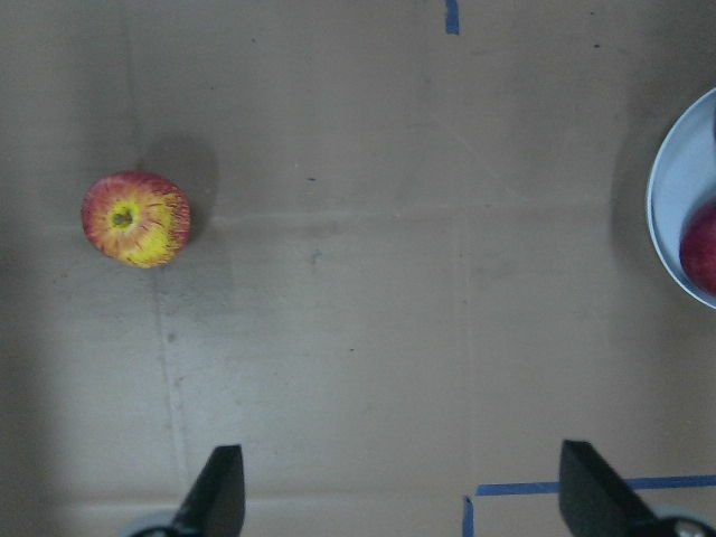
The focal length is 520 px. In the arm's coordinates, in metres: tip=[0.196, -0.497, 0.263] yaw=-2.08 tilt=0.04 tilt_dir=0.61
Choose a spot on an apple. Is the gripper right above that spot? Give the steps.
Apple: at (135, 212)
Going straight down, the gripper lands at: (387, 315)
Error right in the image: about -0.172 m
Error up in the image: about 0.084 m
Image right, in the arm's axes = (cos(yaw), sin(yaw)) = (cos(-2.08), sin(-2.08)) = (-0.487, -0.873)
Image up, in the arm's axes = (-sin(yaw), cos(yaw)) = (0.873, -0.487)
Move = error right * image right + error up * image up = -0.172 * (-0.487, -0.873) + 0.084 * (0.873, -0.487) = (0.157, 0.109) m
Target = tip + move = (0.196, -0.497) + (0.157, 0.109) = (0.353, -0.388) m
Distance to move = sqrt(0.157^2 + 0.109^2) = 0.191 m
Lined up (within 0.02 m)? 0.191 >= 0.02, so no
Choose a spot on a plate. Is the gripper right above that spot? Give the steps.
Plate: at (682, 178)
Going straight down, the gripper lands at: (387, 315)
Error right in the image: about 0.229 m
Error up in the image: about 0.104 m
Image right, in the arm's axes = (cos(yaw), sin(yaw)) = (cos(-2.08), sin(-2.08)) = (-0.487, -0.873)
Image up, in the arm's axes = (-sin(yaw), cos(yaw)) = (0.873, -0.487)
Move = error right * image right + error up * image up = 0.229 * (-0.487, -0.873) + 0.104 * (0.873, -0.487) = (-0.021, -0.251) m
Target = tip + move = (0.196, -0.497) + (-0.021, -0.251) = (0.175, -0.748) m
Distance to move = sqrt((-0.021)^2 + (-0.251)^2) = 0.252 m
Lined up (within 0.02 m)? 0.252 >= 0.02, so no
